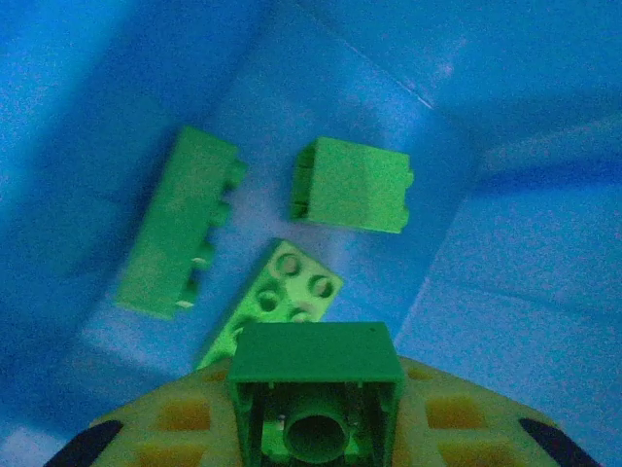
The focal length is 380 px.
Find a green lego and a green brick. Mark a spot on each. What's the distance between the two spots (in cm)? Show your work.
Green lego: at (204, 167), depth ≈ 12.8 cm
Green brick: at (286, 403), depth ≈ 7.8 cm
Gap across the image ≈ 6.5 cm
Depth gap = 12.8 − 7.8 = 5.0 cm
Straight-line distance = √(gap across the image² + depth gap²) = √(6.5² + 5.0²) = 8.2 cm
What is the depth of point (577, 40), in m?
0.113
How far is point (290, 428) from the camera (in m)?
0.076
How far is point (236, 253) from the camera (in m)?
0.162
